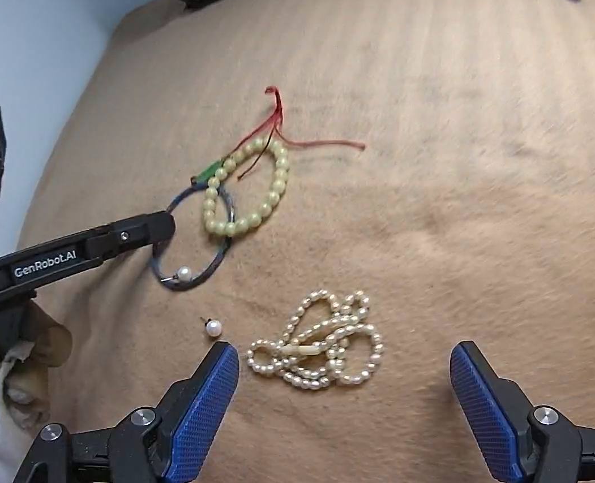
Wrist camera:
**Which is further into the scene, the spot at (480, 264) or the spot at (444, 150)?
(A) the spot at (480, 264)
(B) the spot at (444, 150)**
(B)

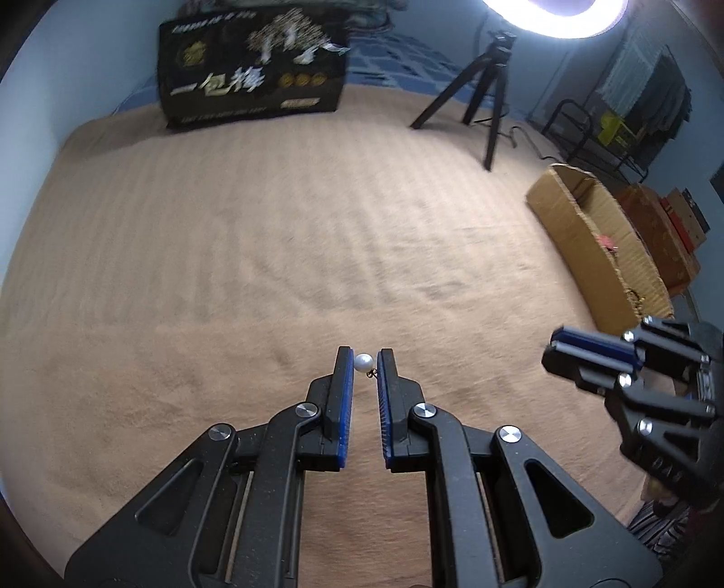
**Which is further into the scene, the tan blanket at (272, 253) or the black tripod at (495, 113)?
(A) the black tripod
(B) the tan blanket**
(A)

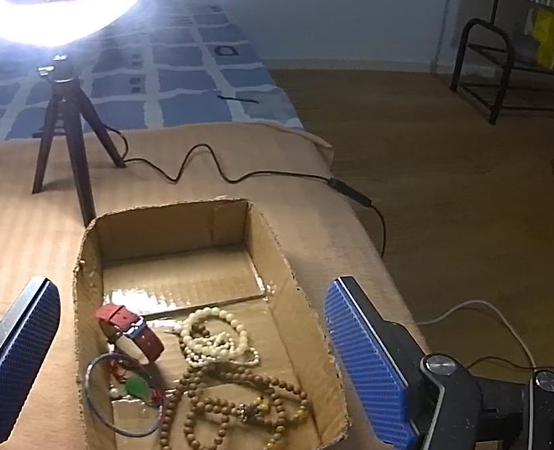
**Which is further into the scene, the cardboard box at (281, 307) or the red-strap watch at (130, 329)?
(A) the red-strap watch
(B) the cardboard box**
(B)

